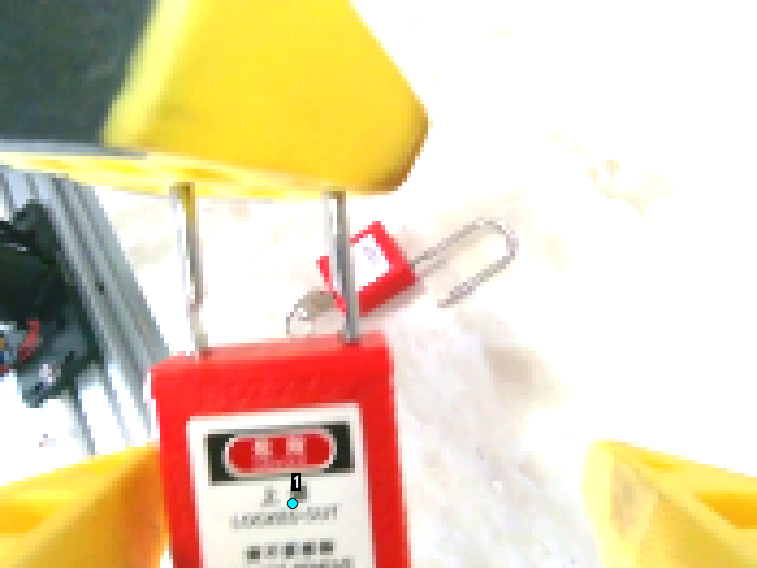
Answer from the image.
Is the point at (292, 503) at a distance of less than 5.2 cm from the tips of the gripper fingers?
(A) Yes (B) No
A
